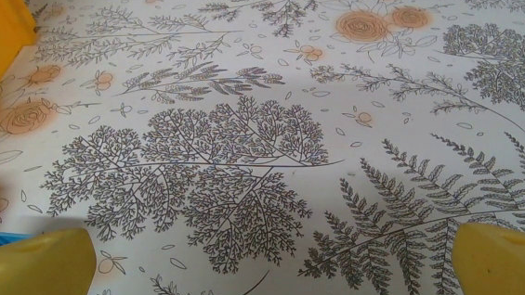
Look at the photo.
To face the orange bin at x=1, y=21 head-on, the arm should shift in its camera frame up.
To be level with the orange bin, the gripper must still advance 176 mm.
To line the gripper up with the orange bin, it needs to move 181 mm to the left.
